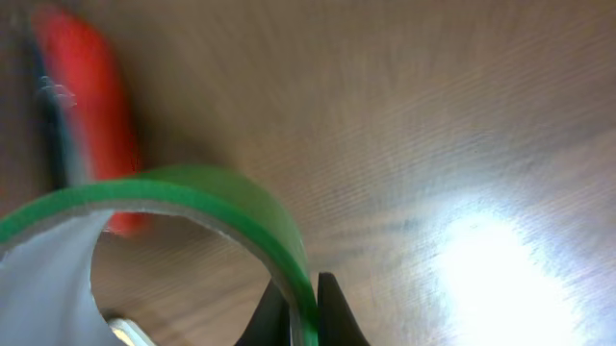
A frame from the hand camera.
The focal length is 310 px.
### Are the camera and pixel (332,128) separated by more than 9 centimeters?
yes

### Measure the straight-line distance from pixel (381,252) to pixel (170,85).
roughly 14.6 centimeters

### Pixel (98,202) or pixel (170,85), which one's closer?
Going with pixel (98,202).

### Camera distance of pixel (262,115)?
Roughly 16.5 centimeters.

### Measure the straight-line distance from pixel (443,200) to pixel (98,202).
Somewhere around 16.1 centimeters.

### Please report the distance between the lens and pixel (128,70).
The depth is 16.1 centimeters.

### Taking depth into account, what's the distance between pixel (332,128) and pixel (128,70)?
About 11.0 centimeters.

